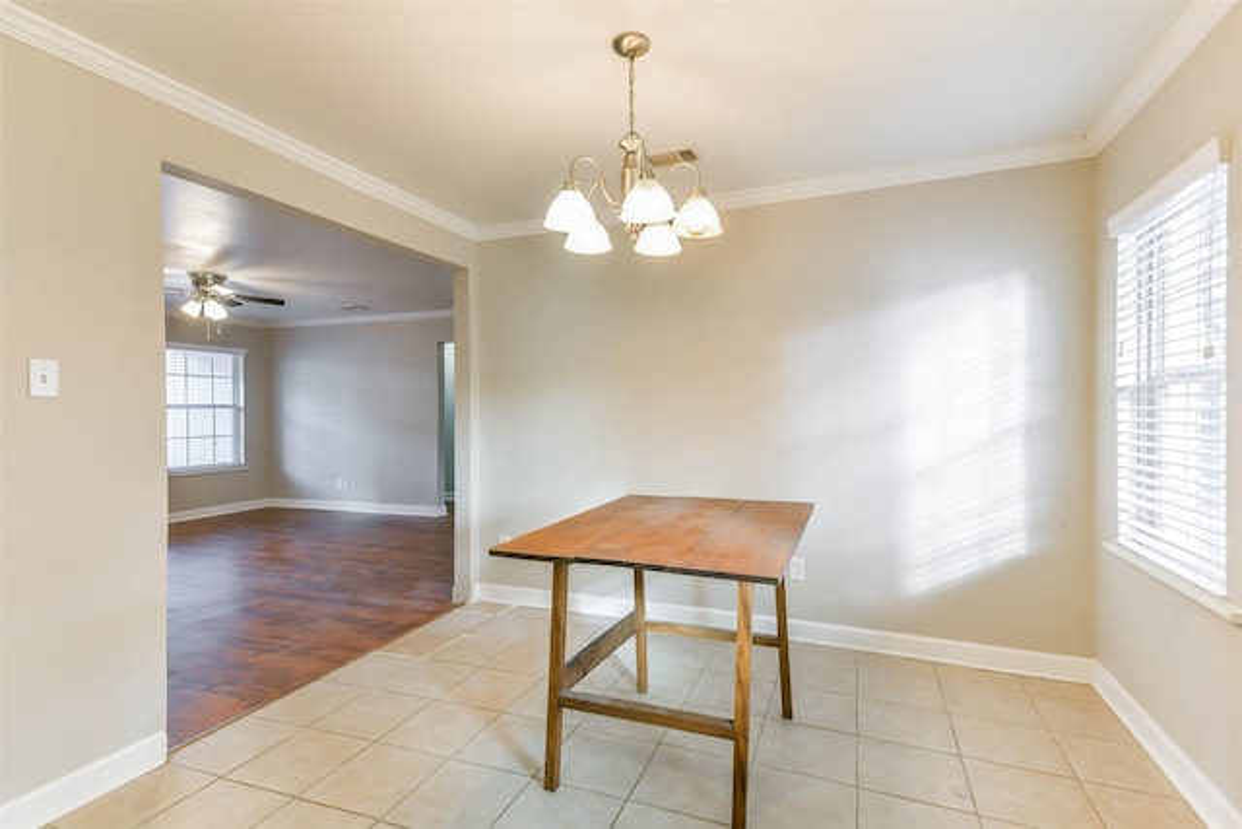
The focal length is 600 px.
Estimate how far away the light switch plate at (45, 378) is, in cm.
188.8
